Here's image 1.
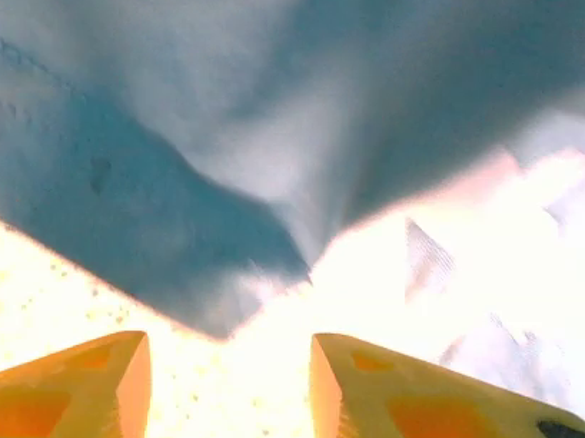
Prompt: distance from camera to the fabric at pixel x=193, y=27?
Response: 9 cm

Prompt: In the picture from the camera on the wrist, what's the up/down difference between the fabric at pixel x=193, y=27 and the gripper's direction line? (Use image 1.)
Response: up: 5 cm

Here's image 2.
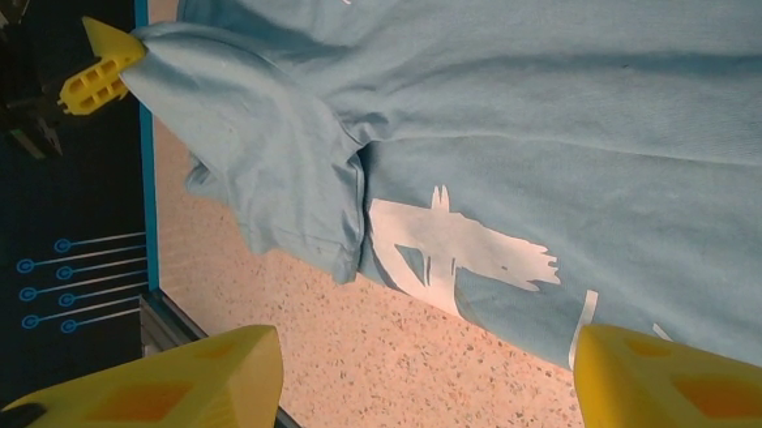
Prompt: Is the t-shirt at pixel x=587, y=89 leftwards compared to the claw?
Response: no

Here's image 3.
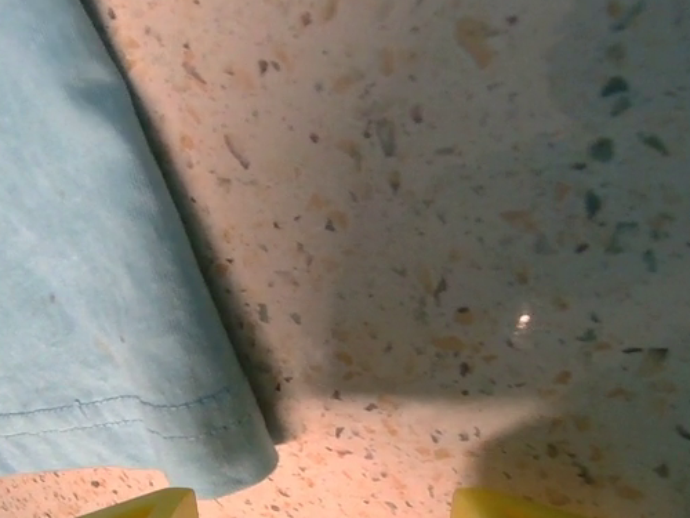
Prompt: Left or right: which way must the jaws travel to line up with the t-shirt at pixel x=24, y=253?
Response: left

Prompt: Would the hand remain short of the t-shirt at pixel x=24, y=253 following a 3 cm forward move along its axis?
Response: yes

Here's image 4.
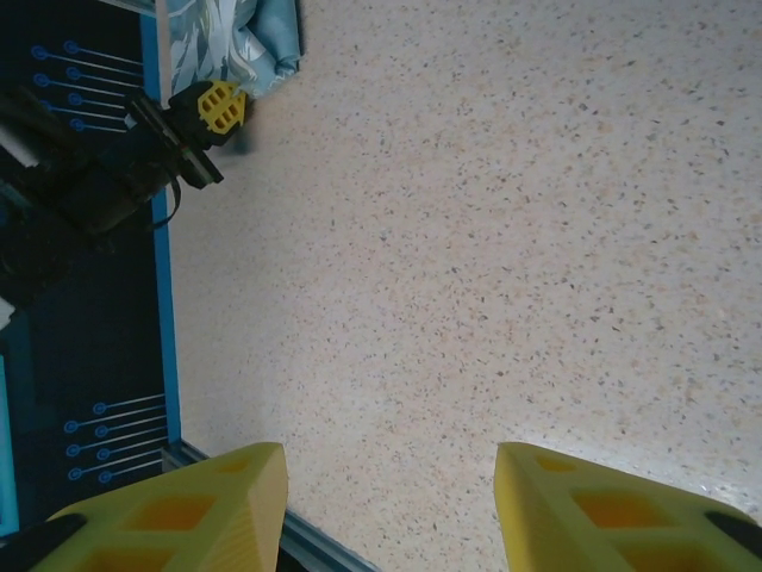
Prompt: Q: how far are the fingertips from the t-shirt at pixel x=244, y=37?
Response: 43 cm

